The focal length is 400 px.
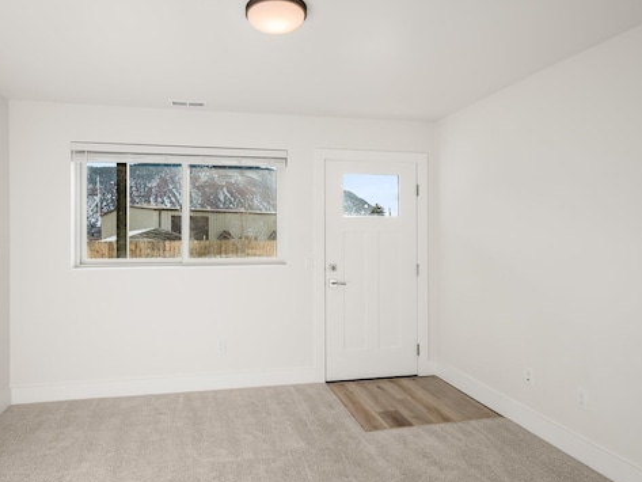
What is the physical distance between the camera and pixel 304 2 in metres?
1.87

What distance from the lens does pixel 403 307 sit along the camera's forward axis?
4.02 m

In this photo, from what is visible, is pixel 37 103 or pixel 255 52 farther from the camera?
pixel 37 103

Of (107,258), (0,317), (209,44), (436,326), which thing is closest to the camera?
(209,44)

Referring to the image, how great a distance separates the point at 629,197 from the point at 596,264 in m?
0.42

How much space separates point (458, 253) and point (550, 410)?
4.61 ft

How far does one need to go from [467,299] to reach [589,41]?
6.79 ft

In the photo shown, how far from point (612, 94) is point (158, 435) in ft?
11.6

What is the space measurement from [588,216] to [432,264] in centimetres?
164

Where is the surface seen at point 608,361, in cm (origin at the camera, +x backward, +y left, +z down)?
(-249, -163, 69)

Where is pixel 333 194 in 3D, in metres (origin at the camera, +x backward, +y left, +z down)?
(-3.81, -0.10, -0.44)

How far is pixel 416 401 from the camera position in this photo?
3429 mm

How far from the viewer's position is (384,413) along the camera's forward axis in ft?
10.4

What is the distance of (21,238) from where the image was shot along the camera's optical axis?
305 centimetres

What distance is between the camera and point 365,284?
3.91m

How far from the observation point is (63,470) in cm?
222

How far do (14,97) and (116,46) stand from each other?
1.44m

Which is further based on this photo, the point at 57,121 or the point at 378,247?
the point at 378,247

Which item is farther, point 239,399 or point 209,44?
point 239,399

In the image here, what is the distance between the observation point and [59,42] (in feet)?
6.99

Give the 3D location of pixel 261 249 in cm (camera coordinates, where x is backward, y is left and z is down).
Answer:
(-380, 58, 8)

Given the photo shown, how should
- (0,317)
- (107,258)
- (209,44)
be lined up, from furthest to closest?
(107,258), (0,317), (209,44)

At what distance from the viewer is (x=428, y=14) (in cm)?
205
